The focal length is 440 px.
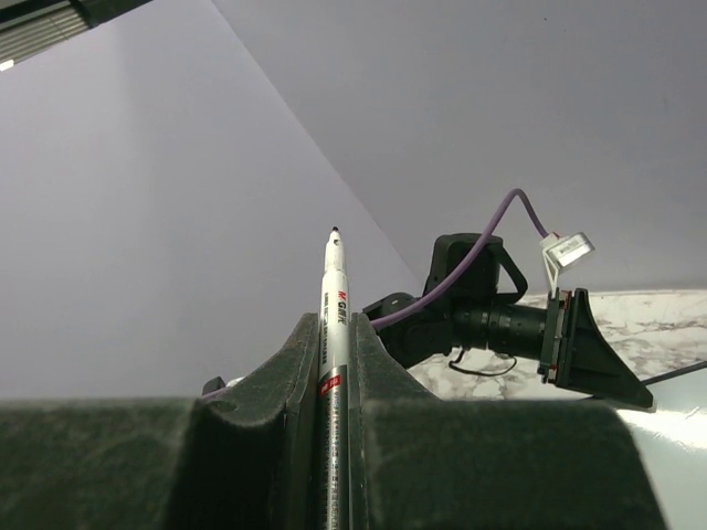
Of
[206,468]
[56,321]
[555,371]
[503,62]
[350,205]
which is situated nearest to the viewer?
[206,468]

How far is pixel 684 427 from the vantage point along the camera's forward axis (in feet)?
1.305

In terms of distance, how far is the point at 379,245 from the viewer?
1.109m

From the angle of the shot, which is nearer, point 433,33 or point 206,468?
point 206,468

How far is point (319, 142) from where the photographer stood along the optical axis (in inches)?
40.47

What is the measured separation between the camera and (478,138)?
0.769 meters

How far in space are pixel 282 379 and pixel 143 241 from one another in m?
0.797

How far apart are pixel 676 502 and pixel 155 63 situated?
40.13 inches

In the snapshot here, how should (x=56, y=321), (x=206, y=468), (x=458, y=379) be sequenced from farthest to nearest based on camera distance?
(x=458, y=379) > (x=56, y=321) > (x=206, y=468)

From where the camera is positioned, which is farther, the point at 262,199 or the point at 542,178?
the point at 262,199

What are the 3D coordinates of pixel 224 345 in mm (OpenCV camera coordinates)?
(-260, 153, 856)

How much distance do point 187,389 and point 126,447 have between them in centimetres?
85.6

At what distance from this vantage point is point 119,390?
746 mm

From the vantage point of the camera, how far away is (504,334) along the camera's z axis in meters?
0.452

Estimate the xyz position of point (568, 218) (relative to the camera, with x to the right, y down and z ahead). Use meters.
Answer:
(0.378, -0.088, 0.770)

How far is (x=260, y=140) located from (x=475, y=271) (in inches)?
26.16

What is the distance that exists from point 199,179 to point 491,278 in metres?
0.642

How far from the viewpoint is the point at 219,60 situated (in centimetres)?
91.5

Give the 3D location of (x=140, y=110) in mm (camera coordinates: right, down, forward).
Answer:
(-408, -297, 814)

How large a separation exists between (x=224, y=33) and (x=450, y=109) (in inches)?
20.86

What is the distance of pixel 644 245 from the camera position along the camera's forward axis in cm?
71.7

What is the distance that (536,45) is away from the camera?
2.005ft
